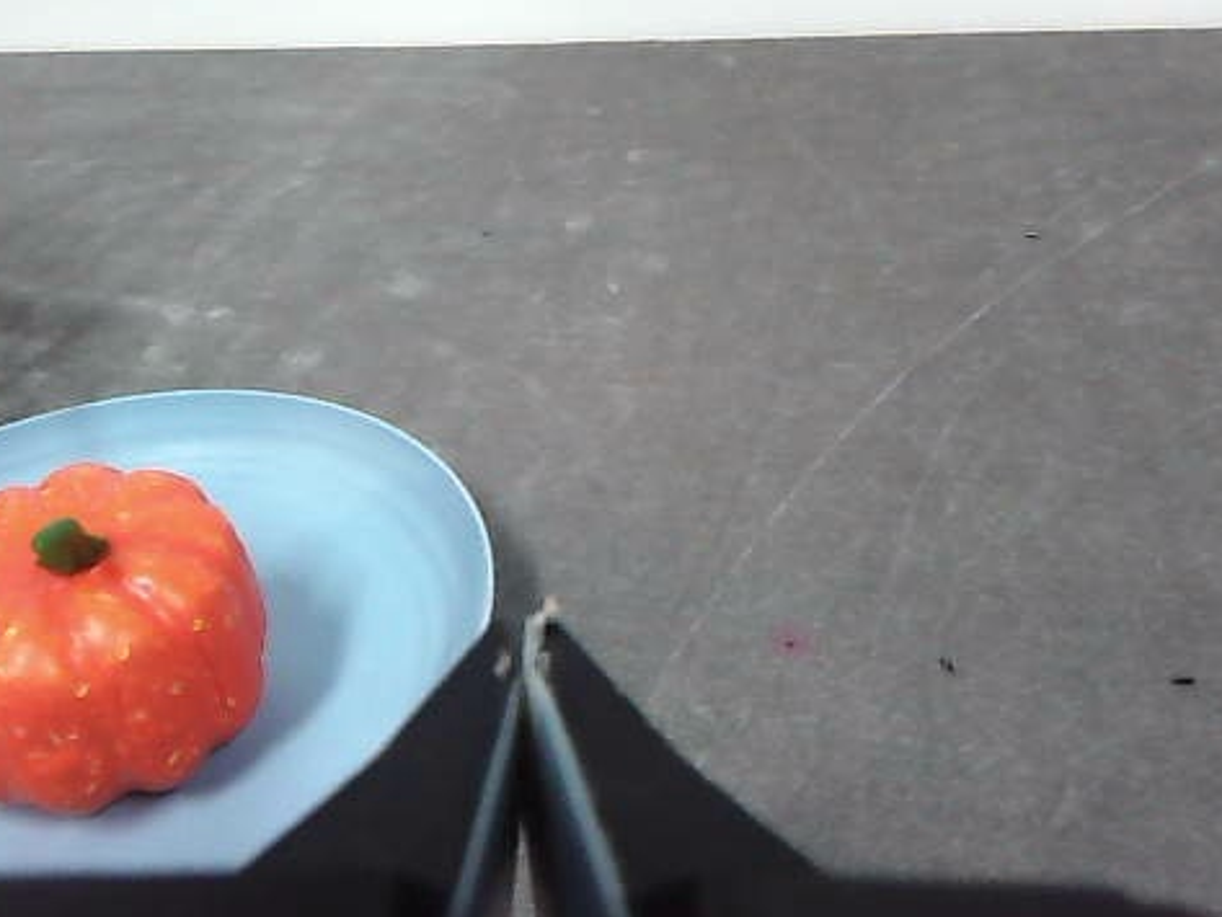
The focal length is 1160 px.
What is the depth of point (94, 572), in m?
0.247
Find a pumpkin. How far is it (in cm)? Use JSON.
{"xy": [76, 634], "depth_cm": 23.6}
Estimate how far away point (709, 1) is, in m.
0.713
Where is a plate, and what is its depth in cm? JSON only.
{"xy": [362, 520], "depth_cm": 33.6}
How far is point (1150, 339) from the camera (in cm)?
39.6
